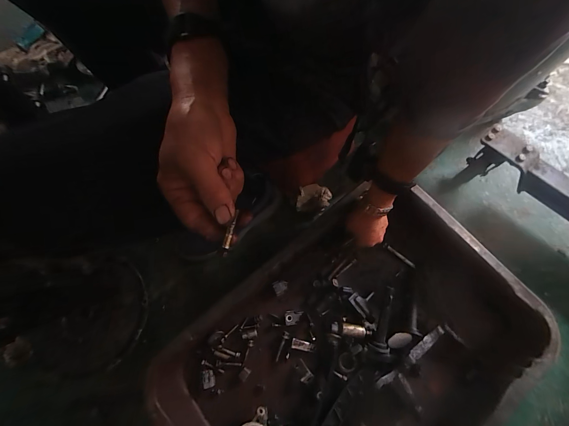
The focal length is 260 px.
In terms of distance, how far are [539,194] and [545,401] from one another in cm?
40.2

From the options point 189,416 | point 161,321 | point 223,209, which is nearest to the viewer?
point 223,209

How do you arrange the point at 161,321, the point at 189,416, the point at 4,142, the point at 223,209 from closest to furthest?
the point at 223,209 → the point at 4,142 → the point at 189,416 → the point at 161,321

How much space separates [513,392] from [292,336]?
1.228 feet

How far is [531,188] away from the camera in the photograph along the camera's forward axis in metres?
0.557

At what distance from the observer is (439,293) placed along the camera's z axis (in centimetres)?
54.5

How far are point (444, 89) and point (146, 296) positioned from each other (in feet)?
1.973

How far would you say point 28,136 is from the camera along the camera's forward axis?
1.589ft

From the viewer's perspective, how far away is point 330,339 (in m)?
0.527

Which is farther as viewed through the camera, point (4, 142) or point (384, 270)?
point (384, 270)

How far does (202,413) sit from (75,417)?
233 mm

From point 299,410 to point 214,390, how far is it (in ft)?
0.541

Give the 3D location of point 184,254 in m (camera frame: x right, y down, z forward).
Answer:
(-0.223, 0.093, 0.590)

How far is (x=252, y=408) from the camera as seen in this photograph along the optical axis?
19.27 inches

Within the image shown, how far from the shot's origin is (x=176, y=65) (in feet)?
0.785

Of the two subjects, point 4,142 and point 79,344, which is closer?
point 4,142

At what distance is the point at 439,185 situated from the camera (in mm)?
672

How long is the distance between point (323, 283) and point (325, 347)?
12.6 centimetres

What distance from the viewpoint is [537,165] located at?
559 mm

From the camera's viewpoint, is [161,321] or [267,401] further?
[161,321]

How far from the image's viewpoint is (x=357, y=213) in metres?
0.523

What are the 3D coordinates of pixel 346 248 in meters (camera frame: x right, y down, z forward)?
(0.138, 0.079, 0.588)

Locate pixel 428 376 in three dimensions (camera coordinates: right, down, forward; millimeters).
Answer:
(286, 324, 524)
